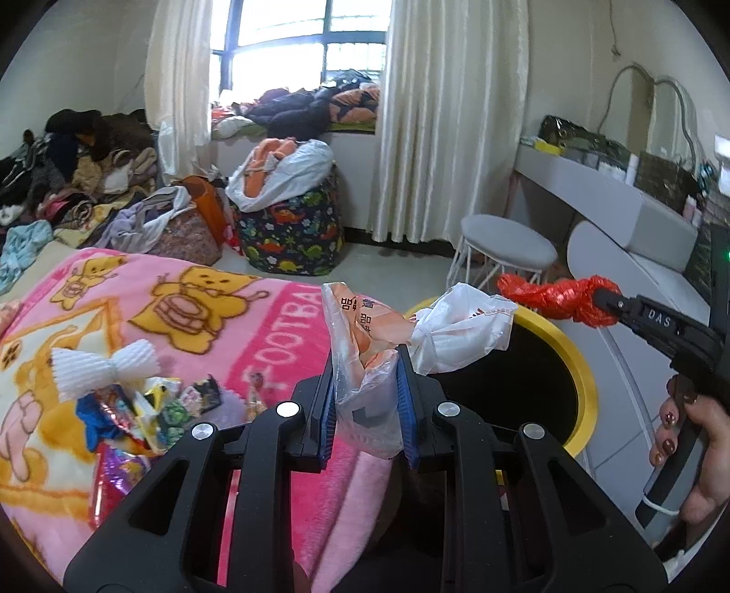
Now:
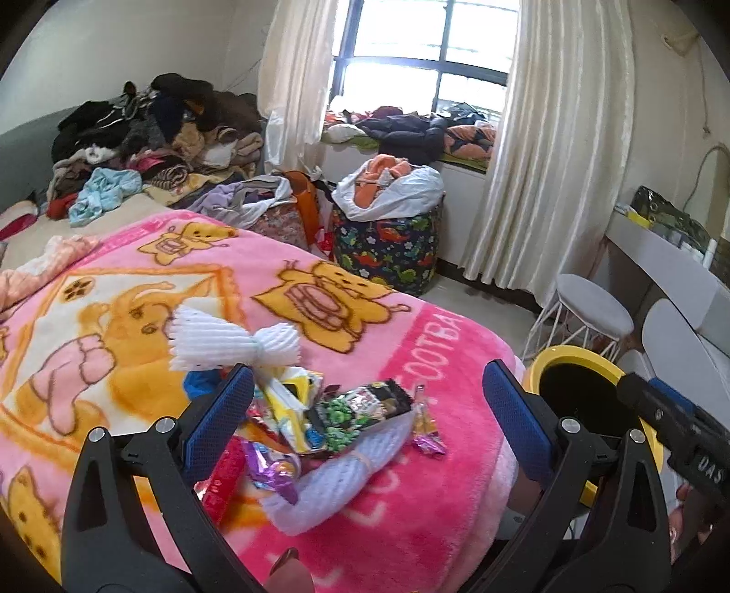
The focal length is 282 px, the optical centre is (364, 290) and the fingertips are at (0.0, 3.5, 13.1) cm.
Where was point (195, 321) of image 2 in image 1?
[62, 358]
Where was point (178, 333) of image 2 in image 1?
[55, 370]
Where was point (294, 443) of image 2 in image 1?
[151, 446]
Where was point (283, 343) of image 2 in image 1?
[136, 358]
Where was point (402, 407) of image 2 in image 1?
[215, 401]
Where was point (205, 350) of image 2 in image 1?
[72, 380]
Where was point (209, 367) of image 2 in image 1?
[84, 394]
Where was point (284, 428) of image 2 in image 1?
[142, 434]
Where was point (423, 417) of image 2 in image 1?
[255, 406]
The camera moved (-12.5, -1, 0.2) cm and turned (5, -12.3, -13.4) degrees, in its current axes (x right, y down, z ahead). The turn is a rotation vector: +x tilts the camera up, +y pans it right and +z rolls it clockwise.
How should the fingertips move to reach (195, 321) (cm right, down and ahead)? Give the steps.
In image 1: (62, 358)
Lens distortion: too large to triangulate
Depth by eye: about 19.0 cm
Right of the camera: about -13.2 cm
Down from the camera: about 2.4 cm
From the fingertips = (right, down, depth) - fingertips = (-13.2, 2.4, 19.0) - (0.0, 3.5, 13.1) = (-13.2, -1.1, 5.9) cm
If I closed now, would that point be between the fingertips? no
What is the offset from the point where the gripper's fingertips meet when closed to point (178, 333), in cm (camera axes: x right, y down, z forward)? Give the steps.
In image 1: (55, 370)
Lens distortion: too large to triangulate
Depth by eye: about 18.4 cm
Right of the camera: about -14.7 cm
Down from the camera: about 3.4 cm
From the fingertips = (right, down, depth) - fingertips = (-14.7, 3.4, 18.4) - (0.0, 3.5, 13.1) = (-14.7, -0.1, 5.3) cm
If I closed now, would that point be between the fingertips? no
